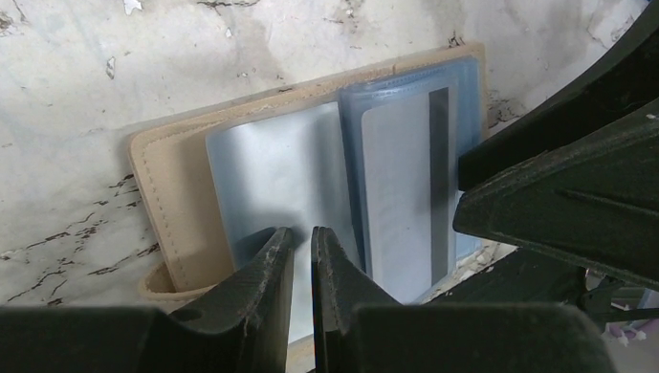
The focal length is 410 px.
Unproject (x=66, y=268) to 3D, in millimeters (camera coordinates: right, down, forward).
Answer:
(-75, 23, 117)

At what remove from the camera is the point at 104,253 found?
121 mm

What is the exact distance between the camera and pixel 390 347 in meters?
0.032

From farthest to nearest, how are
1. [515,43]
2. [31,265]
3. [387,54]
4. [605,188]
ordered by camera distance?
[515,43], [387,54], [605,188], [31,265]

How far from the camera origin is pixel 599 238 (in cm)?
14.0

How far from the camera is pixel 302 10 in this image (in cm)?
14.1

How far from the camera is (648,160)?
4.90 inches

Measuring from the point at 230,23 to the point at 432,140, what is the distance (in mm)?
89

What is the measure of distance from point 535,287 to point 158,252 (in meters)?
0.242

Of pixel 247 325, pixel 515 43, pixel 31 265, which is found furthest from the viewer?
pixel 515 43

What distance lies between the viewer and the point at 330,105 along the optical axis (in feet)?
0.485

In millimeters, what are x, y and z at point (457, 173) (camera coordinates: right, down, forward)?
(56, -6, 183)

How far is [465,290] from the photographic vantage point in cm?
23.2

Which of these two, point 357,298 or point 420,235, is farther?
point 420,235

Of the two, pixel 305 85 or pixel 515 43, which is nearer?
pixel 305 85

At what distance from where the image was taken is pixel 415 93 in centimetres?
15.7

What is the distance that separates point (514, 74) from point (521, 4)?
1.33 inches

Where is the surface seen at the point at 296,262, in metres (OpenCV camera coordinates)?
(-0.012, 0.028, 0.154)

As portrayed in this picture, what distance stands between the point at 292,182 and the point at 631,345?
427 millimetres

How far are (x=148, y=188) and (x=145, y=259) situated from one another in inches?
0.90

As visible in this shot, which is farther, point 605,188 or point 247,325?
point 605,188

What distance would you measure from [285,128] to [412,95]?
0.052 m

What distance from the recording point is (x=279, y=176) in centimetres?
14.1
